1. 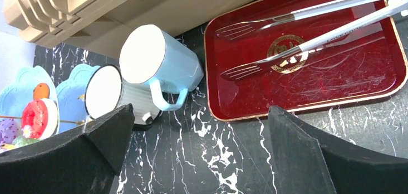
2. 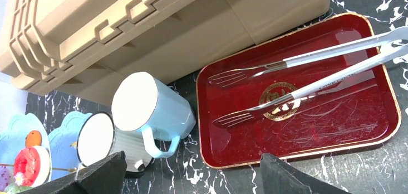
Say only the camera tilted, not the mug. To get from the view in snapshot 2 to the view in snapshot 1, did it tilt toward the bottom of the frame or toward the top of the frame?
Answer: toward the bottom of the frame
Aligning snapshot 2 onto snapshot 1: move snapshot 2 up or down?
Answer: up
